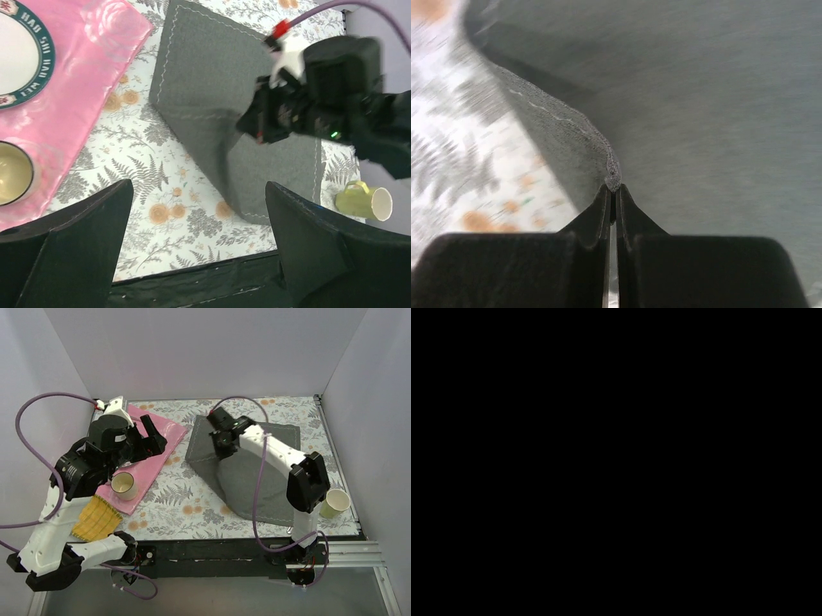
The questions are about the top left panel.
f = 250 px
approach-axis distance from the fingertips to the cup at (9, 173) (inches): 5.9
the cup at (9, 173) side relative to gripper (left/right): left
